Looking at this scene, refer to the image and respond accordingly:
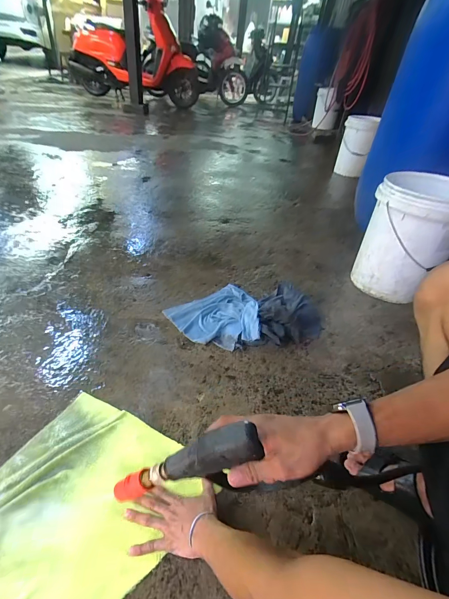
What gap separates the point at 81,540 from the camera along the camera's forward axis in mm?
447

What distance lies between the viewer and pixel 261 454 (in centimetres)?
30.1

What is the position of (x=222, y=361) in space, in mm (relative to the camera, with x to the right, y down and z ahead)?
(-10, 177, 817)

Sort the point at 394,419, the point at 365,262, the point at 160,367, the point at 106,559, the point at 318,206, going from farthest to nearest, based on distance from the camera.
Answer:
the point at 318,206 → the point at 365,262 → the point at 160,367 → the point at 106,559 → the point at 394,419

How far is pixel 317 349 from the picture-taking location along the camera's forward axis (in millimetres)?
894

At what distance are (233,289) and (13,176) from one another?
1.736 metres

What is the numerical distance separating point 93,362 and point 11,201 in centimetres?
132.5

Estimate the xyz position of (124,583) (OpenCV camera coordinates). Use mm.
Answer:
(-154, 438, 412)

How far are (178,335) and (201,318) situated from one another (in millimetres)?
99

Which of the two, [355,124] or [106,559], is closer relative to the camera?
[106,559]

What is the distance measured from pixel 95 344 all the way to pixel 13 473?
36.4 centimetres

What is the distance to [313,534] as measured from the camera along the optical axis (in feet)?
1.624

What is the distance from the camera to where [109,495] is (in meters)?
0.505

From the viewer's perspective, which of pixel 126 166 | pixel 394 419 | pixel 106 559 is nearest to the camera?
pixel 394 419

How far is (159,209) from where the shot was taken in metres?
1.655

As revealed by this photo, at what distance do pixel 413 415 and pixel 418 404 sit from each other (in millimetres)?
13

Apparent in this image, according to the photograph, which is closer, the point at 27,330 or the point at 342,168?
the point at 27,330

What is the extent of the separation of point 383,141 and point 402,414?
1.462 meters

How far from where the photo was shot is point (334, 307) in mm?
1062

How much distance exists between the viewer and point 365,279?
114.4 cm

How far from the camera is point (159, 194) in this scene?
185.7 cm

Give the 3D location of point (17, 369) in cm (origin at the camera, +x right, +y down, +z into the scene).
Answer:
(-53.3, 18.3, 72.9)

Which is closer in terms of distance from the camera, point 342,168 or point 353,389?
point 353,389
